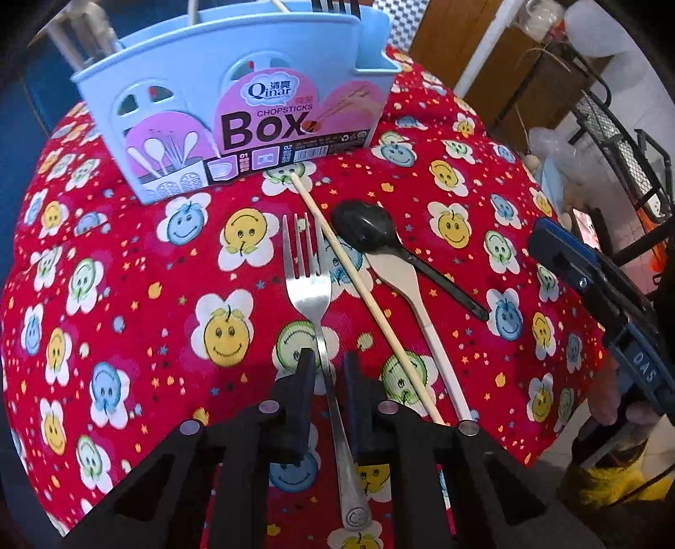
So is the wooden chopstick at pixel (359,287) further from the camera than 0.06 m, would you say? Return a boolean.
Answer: true
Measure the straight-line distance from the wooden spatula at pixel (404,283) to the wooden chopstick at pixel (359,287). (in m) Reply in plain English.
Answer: The wooden spatula at pixel (404,283) and the wooden chopstick at pixel (359,287) sit about 0.026 m from each other.
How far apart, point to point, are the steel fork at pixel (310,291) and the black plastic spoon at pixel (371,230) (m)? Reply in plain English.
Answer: distance from the steel fork at pixel (310,291) to the black plastic spoon at pixel (371,230) is roughly 0.049 m
